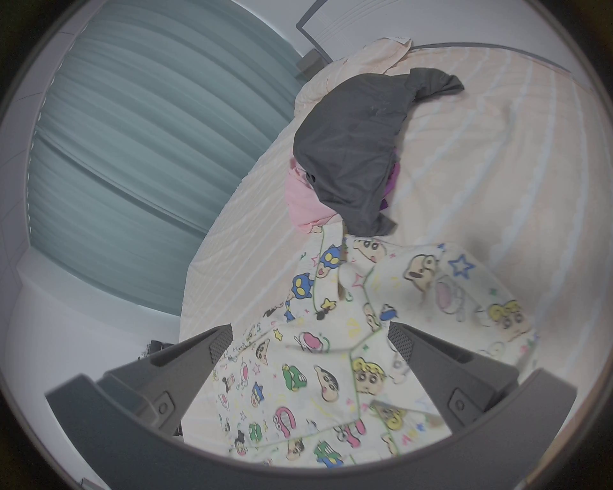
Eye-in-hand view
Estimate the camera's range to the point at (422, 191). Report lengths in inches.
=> Its depth is about 7.9 inches.
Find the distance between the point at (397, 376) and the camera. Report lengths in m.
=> I'd estimate 0.132 meters.
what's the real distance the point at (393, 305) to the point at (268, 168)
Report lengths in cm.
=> About 76.3 centimeters apart.
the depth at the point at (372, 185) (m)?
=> Looks like 0.212 meters.
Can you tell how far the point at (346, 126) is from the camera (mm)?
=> 262 millimeters, roughly.
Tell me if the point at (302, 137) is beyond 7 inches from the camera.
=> yes
